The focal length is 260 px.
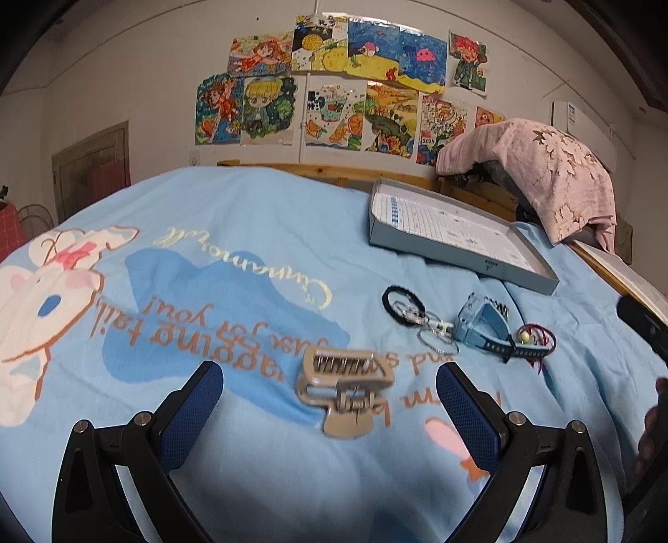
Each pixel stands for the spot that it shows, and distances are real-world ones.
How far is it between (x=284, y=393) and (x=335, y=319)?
4.01 inches

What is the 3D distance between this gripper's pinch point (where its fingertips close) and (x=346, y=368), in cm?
3.9

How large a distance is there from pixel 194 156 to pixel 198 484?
4.508ft

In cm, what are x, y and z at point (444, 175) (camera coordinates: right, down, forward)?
(53.5, -54.1, 102.9)

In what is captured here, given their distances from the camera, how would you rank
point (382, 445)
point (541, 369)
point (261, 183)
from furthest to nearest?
point (261, 183) → point (541, 369) → point (382, 445)

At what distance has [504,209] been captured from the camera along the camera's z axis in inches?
28.46

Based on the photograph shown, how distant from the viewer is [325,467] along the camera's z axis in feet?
0.397

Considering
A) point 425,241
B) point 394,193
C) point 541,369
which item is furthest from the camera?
point 394,193

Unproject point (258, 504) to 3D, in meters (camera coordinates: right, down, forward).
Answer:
(-0.035, 0.105, 0.090)

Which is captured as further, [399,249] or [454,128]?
[454,128]

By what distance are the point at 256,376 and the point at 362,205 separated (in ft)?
1.158

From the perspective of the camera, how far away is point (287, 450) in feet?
0.397

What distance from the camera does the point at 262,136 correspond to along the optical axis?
1022 millimetres

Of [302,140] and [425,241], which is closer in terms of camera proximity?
[425,241]

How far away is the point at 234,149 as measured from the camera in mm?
1043

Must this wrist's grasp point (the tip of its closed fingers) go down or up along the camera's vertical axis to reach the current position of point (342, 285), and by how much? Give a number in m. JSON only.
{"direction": "up", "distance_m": 0.041}

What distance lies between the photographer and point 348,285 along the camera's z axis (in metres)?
0.280

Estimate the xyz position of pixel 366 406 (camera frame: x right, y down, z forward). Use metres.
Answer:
(0.023, 0.072, 0.148)

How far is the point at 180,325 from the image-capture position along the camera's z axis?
15.6 centimetres

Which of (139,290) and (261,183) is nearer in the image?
(139,290)

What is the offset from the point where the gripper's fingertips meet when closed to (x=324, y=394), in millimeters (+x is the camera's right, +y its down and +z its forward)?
(-3, 29, 21)

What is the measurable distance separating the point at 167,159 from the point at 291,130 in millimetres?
680

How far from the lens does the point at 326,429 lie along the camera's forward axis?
14.2 cm

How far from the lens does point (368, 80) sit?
0.886m

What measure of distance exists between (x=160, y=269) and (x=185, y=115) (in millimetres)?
1270

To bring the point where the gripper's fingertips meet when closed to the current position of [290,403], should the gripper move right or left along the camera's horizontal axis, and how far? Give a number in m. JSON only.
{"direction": "left", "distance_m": 0.024}

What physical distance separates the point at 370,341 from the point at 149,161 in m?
1.491
